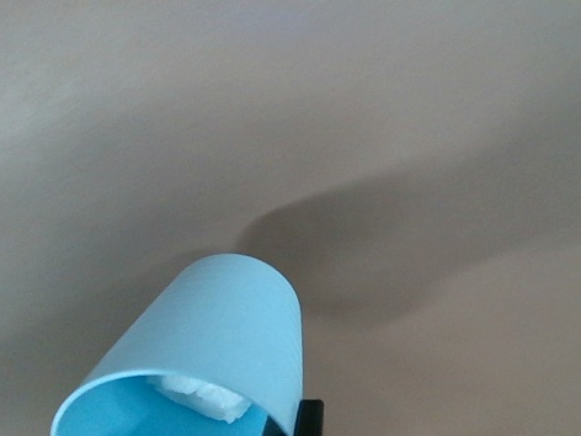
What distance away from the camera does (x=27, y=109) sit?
0.735 ft

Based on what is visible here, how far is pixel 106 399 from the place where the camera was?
16.9 cm

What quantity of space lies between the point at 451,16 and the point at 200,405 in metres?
0.191

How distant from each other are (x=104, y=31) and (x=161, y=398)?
0.504 feet

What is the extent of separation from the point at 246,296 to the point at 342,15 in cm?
12.2

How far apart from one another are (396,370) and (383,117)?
0.468 ft

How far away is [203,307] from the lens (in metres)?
0.160

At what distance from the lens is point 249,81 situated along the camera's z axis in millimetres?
214

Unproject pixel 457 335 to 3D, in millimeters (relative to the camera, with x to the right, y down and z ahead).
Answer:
(92, 65, 254)

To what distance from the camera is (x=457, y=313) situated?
0.816 feet

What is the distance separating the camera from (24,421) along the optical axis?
29.1 cm

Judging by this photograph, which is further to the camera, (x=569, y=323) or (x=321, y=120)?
(x=569, y=323)

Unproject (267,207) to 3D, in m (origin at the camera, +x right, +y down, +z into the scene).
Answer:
(-0.011, -0.005, 0.234)

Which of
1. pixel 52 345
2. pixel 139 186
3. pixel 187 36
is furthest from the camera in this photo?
pixel 52 345

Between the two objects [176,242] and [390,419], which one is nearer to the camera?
[176,242]

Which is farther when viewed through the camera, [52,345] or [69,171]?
[52,345]

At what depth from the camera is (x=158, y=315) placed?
0.158 metres

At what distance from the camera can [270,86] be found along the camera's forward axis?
0.214m

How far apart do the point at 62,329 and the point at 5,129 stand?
4.23 inches

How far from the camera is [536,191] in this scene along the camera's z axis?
222 mm

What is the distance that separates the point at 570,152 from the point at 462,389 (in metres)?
0.146

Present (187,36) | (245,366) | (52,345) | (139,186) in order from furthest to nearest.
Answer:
1. (52,345)
2. (139,186)
3. (187,36)
4. (245,366)

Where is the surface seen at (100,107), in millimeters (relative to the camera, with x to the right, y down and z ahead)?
(-84, -49, 222)
